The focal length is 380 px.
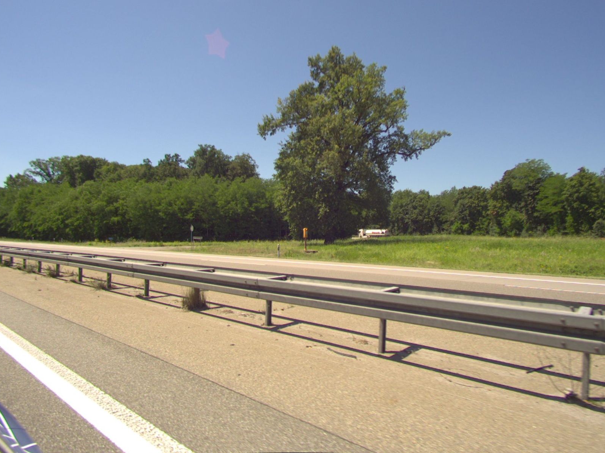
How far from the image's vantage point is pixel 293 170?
42.4 m

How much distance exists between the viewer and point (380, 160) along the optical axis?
46.8 metres

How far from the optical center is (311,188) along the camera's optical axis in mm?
42564

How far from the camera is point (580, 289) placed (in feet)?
39.8

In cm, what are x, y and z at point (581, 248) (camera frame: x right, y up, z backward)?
(1911, -143, -2604)

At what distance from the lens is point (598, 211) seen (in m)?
75.8

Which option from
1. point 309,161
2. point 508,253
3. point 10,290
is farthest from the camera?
point 309,161

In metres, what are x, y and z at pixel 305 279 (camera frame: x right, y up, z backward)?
(0.12, -1.77, -12.98)

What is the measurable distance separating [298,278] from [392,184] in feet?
124

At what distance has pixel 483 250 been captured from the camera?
94.6ft

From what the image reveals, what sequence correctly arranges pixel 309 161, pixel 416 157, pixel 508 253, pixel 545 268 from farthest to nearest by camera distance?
1. pixel 416 157
2. pixel 309 161
3. pixel 508 253
4. pixel 545 268

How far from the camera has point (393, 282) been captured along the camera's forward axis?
1300 cm

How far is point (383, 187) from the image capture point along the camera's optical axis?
42.9m

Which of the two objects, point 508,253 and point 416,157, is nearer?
point 508,253

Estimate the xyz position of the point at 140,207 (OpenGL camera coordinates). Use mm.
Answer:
(-33597, 3811, -77636)

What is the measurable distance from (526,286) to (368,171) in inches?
1073

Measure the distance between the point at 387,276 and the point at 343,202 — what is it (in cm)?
2789

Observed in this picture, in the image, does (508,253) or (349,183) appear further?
(349,183)

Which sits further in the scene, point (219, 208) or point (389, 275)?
point (219, 208)

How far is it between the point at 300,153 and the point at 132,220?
4780 centimetres

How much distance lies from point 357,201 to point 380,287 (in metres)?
35.7

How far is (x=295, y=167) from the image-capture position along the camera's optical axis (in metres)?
41.8

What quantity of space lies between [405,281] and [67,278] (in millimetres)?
11296
